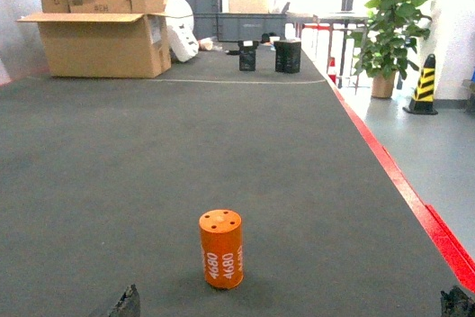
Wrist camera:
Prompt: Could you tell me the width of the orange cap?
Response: Width-wise, the orange cap comes in at 4.2 centimetres.

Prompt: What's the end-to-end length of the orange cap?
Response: In the real world, the longest dimension of the orange cap is about 8.8 centimetres.

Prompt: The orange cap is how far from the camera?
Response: In this image, the depth of the orange cap is roughly 36.7 centimetres.

